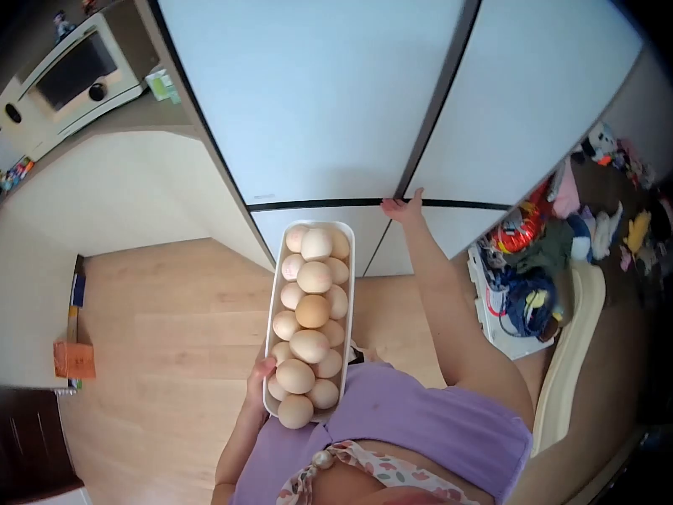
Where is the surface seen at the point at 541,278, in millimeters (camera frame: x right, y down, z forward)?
(955, 97, 922)

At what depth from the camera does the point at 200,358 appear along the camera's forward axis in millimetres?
1226

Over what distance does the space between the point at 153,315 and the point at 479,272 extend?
1805mm

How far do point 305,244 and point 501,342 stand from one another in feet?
3.54

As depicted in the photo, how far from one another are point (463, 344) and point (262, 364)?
0.821 ft

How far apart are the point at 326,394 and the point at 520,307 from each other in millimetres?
1076

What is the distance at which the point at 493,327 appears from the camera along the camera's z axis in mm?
978

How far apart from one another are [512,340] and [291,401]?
43.90 inches

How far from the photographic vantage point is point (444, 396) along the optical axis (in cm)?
22.0

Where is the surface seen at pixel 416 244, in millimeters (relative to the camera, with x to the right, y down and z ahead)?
(163, -17, 509)

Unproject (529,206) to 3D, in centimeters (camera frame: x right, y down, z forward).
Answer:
(75.3, -19.4, 79.1)

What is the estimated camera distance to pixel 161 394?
1.10m

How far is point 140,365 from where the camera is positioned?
3.693ft

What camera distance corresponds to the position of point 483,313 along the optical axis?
1.04 metres

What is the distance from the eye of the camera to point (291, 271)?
344 millimetres

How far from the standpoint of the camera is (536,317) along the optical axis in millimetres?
948

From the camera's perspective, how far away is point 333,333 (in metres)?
0.32
